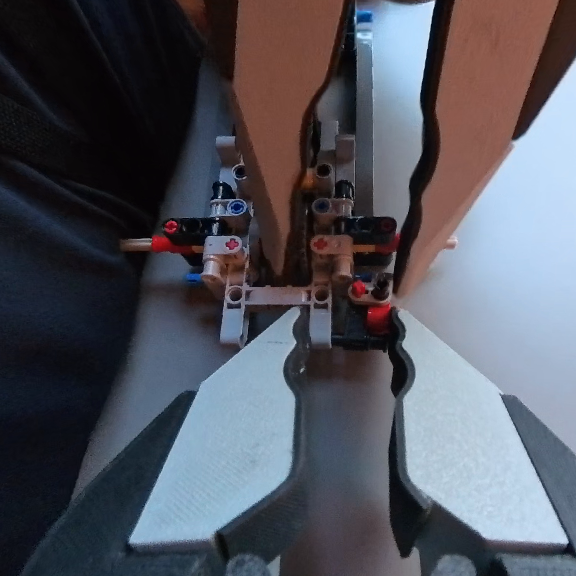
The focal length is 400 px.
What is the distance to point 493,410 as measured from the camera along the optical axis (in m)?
0.08

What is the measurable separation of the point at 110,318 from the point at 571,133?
0.695ft

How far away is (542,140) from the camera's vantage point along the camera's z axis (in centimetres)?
17.8

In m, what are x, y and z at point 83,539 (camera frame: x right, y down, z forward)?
(-0.032, 0.040, 0.063)

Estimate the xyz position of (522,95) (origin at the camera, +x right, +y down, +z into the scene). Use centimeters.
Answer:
(6.3, -5.0, 10.7)

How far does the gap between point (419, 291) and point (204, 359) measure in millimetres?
92

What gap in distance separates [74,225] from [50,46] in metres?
0.05

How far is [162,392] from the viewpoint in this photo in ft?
0.54

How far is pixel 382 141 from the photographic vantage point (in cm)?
19.7

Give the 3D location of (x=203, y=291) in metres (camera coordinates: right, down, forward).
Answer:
(-0.034, 0.004, 0.182)

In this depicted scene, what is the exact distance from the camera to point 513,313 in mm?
146

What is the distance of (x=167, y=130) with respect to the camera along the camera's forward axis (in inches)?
8.13

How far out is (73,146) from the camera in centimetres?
15.1

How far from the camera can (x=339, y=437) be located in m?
0.14

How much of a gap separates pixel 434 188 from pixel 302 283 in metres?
0.06

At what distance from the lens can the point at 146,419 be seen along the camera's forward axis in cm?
16.2
